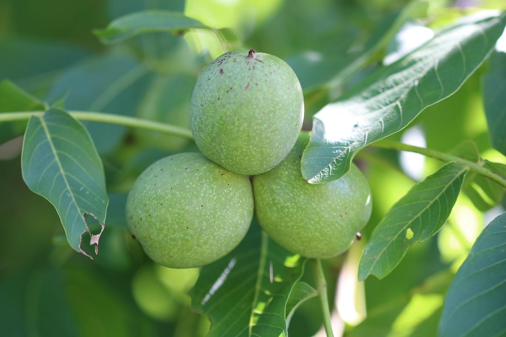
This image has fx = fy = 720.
width of the green leaf at (65, 172) in scene (mm) = 29
width of the green walnut at (189, 210) in scene (mm) = 47
width of the unripe walnut fruit at (311, 207) in scene (mm) = 45
